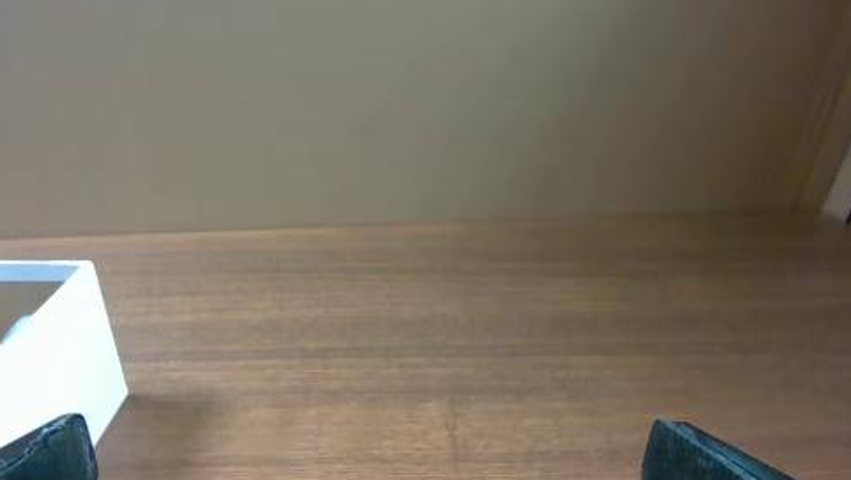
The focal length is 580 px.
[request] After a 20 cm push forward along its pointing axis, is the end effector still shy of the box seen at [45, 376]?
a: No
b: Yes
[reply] a
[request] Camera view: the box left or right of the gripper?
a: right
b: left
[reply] b
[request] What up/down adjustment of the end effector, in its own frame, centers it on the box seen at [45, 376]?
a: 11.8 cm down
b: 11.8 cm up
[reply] a
